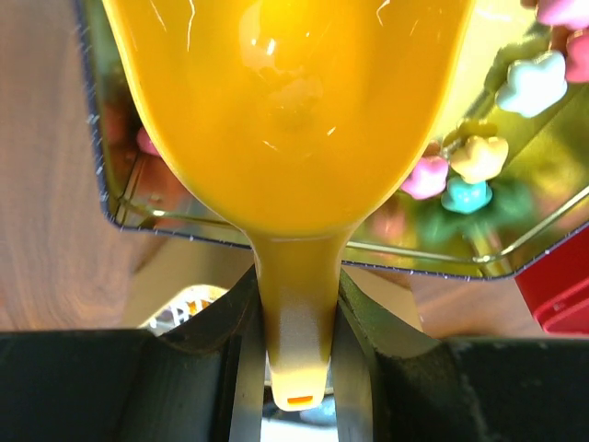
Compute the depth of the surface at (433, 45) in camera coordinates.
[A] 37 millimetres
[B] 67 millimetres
[B] 67 millimetres
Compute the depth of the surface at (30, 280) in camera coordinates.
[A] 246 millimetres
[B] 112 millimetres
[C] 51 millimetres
[A] 246 millimetres
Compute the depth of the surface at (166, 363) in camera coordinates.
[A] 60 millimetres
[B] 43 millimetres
[B] 43 millimetres
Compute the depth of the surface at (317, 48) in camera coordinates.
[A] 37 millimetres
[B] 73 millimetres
[B] 73 millimetres
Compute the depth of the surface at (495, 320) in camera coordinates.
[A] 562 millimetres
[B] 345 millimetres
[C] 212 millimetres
[B] 345 millimetres
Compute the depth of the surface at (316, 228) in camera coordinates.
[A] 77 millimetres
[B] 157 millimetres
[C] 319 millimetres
[A] 77 millimetres
